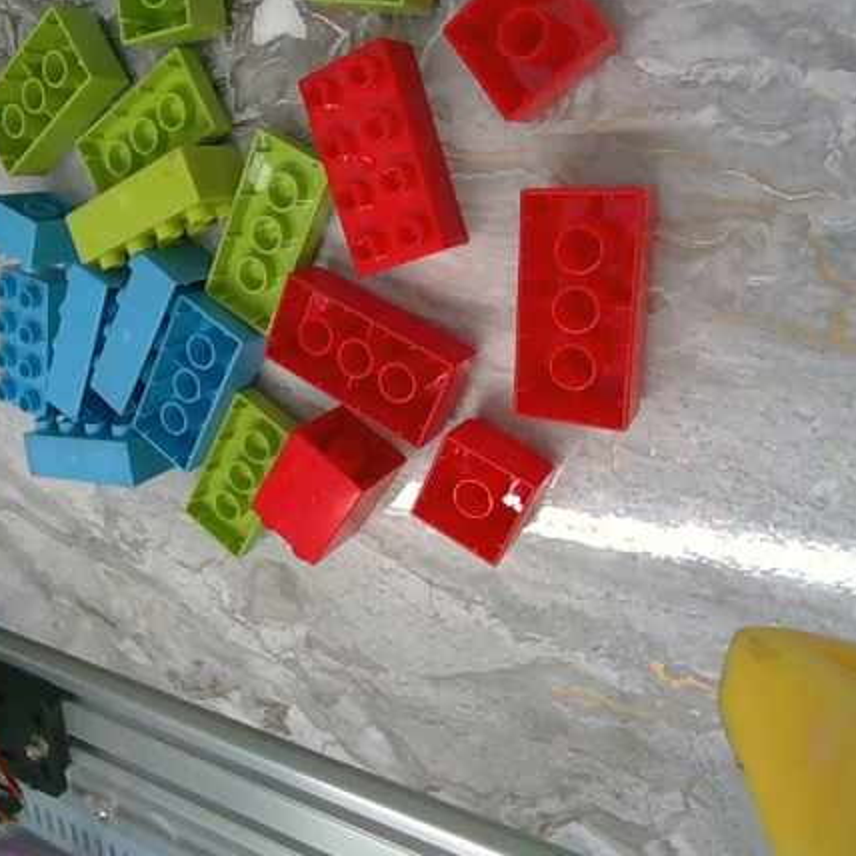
[request] In the image, which direction should the blue lego at (23, 225) be nudged to increase its distance from the red studded plastic brick at (365, 101), left or right?
A) right
B) left
[reply] B)
[request] With 12 o'clock as straight ahead, which is closer to the direction of the blue brick at (211, 355) for a viewer at the camera looking where it looks: 9 o'clock or 3 o'clock?
A) 3 o'clock
B) 9 o'clock
[reply] B)
[request] To put a marker next to the blue brick at (211, 355) on the side nearest the red studded plastic brick at (365, 101), should it go on the right or left of the blue brick at (211, 355) in the photo?
A) right
B) left
[reply] A)
[request] After rotating the image 180 degrees, would the blue brick at (211, 355) be shown lower than the red studded plastic brick at (365, 101)?
A) yes
B) no
[reply] B)
[request] In pixel coordinates where y counts downward from the top row, which of the red studded plastic brick at (365, 101) or the blue brick at (211, 355) has the larger y value?
A) the blue brick
B) the red studded plastic brick
[reply] A)
